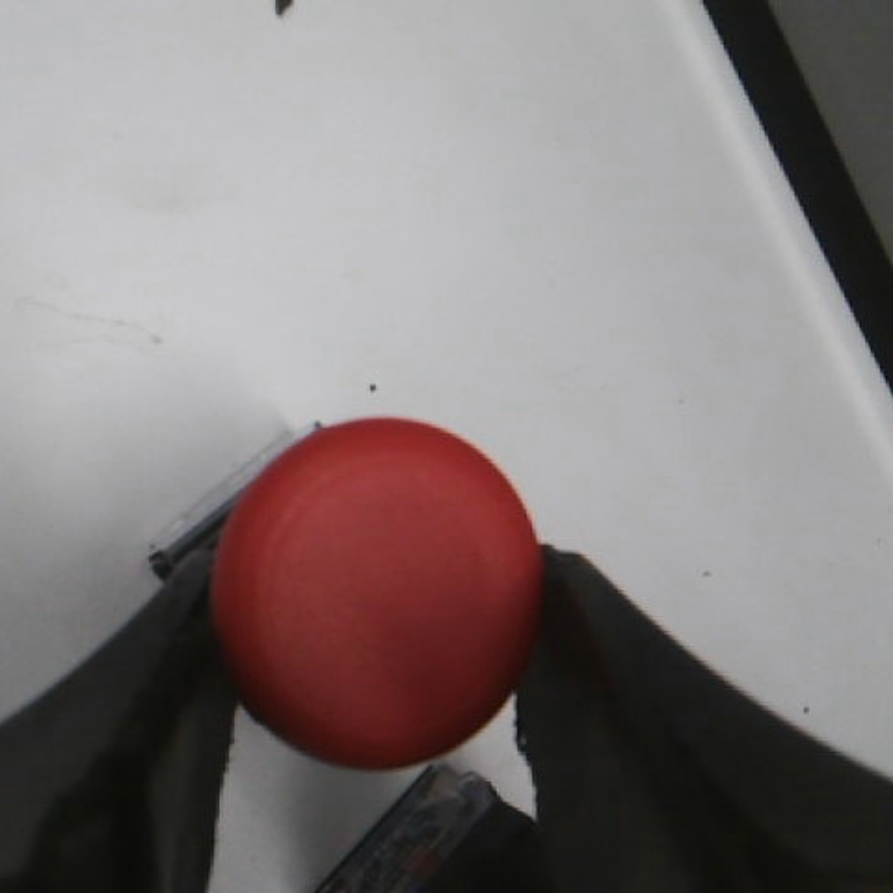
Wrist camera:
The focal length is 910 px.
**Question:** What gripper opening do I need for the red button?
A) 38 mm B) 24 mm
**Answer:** A

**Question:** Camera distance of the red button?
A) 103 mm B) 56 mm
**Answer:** A

